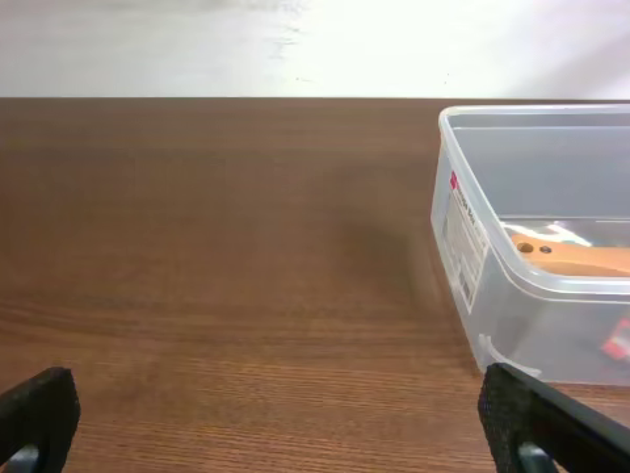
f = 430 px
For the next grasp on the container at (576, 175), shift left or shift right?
Right.

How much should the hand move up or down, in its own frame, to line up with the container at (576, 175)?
Down by 33 mm.

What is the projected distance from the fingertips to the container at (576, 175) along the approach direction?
Approx. 258 mm.

